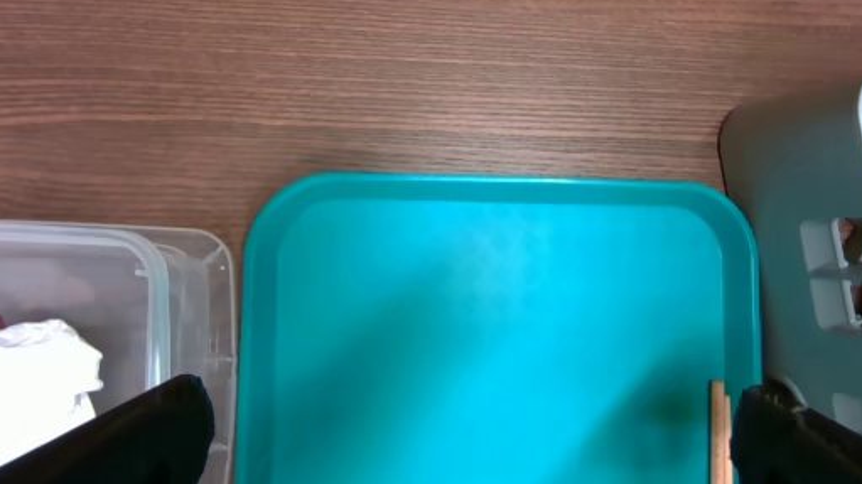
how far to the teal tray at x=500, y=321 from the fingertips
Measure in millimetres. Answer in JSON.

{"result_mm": 230}

